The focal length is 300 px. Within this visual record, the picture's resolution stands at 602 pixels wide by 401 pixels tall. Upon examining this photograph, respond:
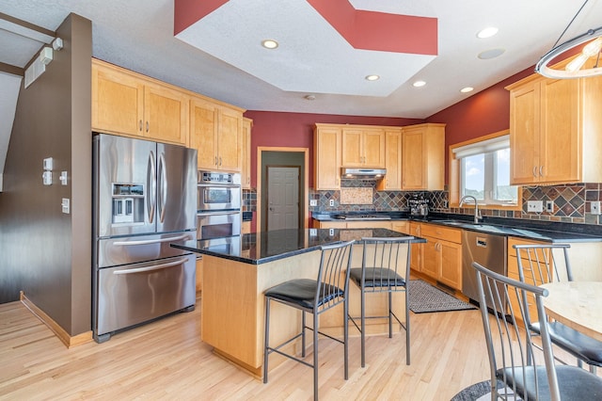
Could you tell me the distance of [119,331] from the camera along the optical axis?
269 centimetres

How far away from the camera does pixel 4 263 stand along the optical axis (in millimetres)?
3967

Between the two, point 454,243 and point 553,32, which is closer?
point 553,32

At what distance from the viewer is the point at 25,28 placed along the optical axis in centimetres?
253

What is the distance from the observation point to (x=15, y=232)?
3629 millimetres

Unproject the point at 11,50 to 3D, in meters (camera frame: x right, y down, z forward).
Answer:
(-2.80, -1.45, 2.89)

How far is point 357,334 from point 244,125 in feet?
10.8

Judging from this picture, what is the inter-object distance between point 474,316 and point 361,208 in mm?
2530

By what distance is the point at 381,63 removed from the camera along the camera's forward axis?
2.54 m

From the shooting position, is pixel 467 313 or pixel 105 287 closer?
pixel 105 287

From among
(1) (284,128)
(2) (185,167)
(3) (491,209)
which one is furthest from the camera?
(1) (284,128)

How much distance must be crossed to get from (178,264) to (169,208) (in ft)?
1.87

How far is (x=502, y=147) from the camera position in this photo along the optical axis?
147 inches

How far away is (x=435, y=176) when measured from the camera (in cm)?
476

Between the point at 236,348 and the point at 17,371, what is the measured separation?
156 cm

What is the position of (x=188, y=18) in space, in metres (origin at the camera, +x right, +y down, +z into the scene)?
(-0.75, -1.21, 1.99)

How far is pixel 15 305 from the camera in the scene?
3.31 metres

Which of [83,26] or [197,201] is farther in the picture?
[197,201]

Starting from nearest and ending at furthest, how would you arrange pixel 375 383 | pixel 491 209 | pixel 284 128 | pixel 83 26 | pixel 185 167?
pixel 375 383 < pixel 83 26 < pixel 185 167 < pixel 491 209 < pixel 284 128

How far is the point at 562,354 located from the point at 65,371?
3661 mm

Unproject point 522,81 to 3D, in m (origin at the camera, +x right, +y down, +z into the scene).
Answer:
(2.20, -1.18, 2.97)

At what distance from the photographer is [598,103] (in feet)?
8.18

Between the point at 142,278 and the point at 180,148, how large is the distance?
1.30 metres
